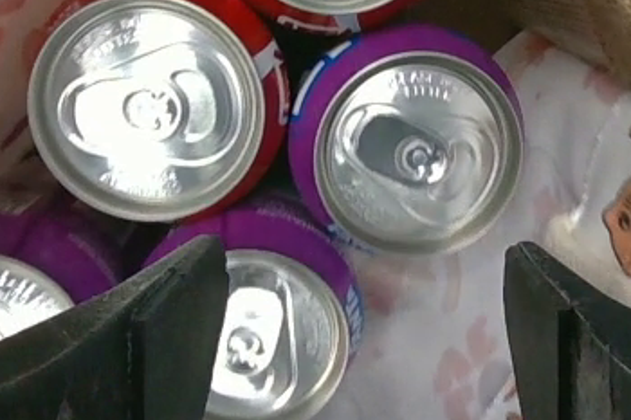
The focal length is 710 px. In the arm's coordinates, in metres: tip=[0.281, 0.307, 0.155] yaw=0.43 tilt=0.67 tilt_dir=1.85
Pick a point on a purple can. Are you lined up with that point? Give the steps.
Purple can: pixel (419, 150)
Spot straight below the gripper: (364, 202)
Gap right in the picture ≈ 0.014 m
Gap up in the picture ≈ 0.013 m
Picture right, in the arm's axes = (cos(yaw), sin(yaw)) = (cos(0.43), sin(0.43)) = (0.909, 0.417)
Picture up, in the arm's axes = (-sin(yaw), cos(yaw)) = (-0.417, 0.909)
Move = gap right · picture right + gap up · picture up = 0.014 · (0.909, 0.417) + 0.013 · (-0.417, 0.909) = (0.007, 0.018) m
New position = tip + move = (0.281, 0.307) + (0.007, 0.018) = (0.288, 0.325) m
Length of the move = √(0.007² + 0.018²) = 0.019 m
Lined up (within 0.02 m)? 0.019 < 0.02, so yes
